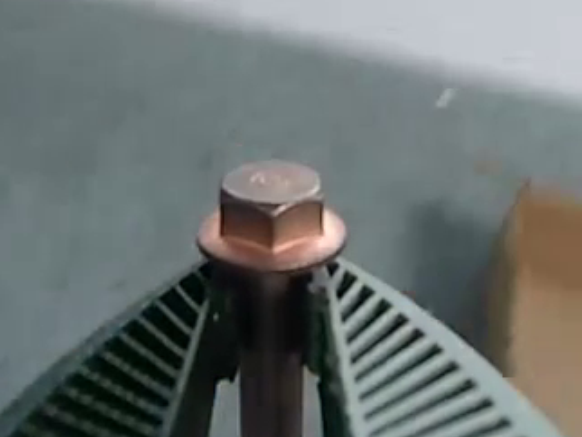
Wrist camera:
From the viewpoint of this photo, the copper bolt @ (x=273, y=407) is 5.1 inches away.
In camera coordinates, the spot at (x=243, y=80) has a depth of 19.1 inches.
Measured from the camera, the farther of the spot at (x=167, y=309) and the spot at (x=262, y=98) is the spot at (x=262, y=98).
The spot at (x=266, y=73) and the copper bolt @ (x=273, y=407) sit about 15.2 inches from each other.
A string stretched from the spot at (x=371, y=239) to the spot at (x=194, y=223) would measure 3.4 inches.
